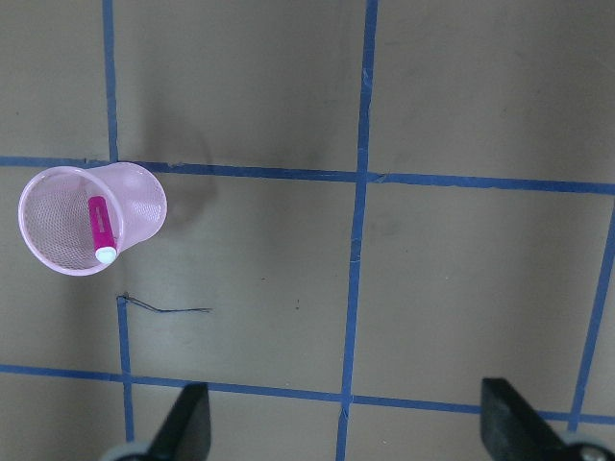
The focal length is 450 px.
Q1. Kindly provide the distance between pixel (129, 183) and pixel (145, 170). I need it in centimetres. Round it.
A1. 5 centimetres

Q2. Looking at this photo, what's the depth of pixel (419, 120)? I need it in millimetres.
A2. 412 millimetres

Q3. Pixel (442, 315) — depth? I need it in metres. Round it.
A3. 0.45 metres

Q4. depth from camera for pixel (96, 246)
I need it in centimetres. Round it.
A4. 35 centimetres

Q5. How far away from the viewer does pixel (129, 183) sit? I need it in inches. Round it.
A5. 15 inches

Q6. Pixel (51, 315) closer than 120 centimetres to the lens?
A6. yes

